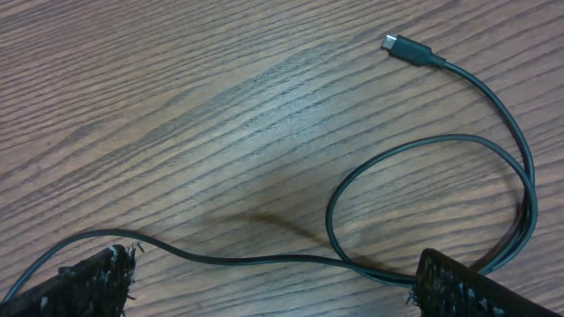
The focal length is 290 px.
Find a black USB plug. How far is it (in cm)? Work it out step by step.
Pixel: (410, 51)
Opposite edges: (384, 40), (442, 64)
Span in the image = sqrt((442 - 384)**2 + (64 - 40)**2) = 63 px
Actual span ~ 4.1 cm
Depth = focal length * actual span / span in the image = 290 * 4.1 / 63 = 18.9 cm
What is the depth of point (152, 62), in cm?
19.8
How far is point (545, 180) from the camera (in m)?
0.18
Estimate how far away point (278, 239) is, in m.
0.19
